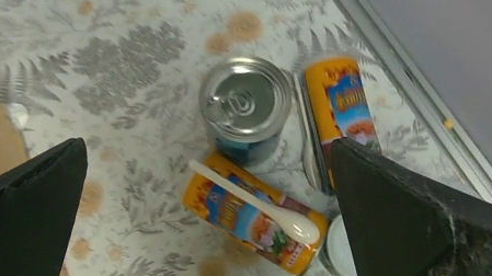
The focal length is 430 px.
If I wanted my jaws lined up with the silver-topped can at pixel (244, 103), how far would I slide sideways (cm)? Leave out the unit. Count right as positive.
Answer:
+3.1
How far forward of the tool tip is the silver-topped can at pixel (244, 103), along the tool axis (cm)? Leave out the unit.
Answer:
16.7
